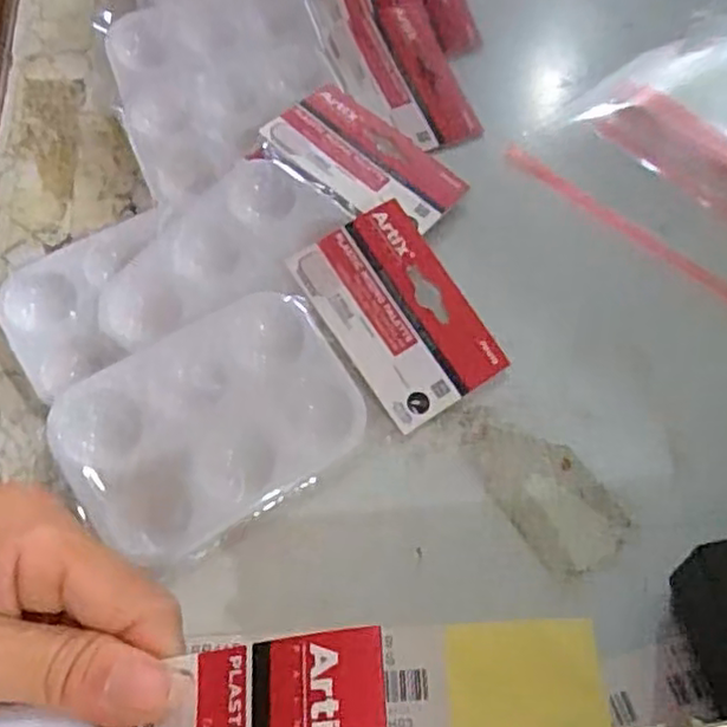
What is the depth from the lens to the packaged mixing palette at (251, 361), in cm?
33.3
